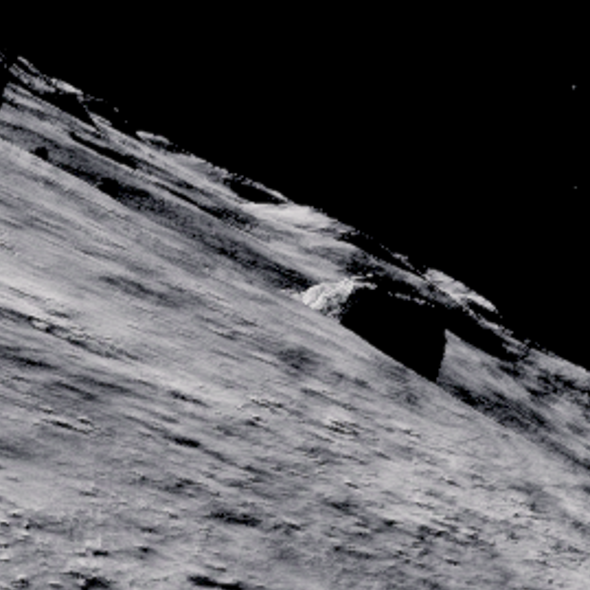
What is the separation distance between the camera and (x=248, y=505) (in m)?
13.6

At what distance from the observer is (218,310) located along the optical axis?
34.3 m

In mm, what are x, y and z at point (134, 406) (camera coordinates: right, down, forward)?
(-3183, 2201, 15688)

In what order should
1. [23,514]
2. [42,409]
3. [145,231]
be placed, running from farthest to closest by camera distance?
[145,231] → [42,409] → [23,514]

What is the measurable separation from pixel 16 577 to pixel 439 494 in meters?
15.7

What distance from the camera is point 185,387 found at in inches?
752

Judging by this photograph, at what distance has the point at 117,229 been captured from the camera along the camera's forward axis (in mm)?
42336

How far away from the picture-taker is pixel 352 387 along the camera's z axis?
32.9m

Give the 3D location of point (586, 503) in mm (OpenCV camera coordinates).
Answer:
(14211, 9875, 33831)

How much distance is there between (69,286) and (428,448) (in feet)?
47.9

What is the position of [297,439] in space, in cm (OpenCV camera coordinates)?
(23, 375, 1973)

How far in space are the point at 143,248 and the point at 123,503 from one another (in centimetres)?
3022

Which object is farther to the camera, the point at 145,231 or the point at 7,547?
the point at 145,231

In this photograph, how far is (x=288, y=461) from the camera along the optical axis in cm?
1743

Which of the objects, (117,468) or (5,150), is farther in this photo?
(5,150)

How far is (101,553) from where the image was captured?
9705mm

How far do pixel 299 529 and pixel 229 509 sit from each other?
60.9 inches

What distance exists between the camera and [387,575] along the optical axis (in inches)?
540

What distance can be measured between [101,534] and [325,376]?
22.4 m

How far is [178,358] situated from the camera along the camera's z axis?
21.7 m

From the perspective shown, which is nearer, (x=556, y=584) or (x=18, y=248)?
(x=556, y=584)

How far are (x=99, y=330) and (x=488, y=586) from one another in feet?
38.6

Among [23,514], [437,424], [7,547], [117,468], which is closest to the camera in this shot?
[7,547]
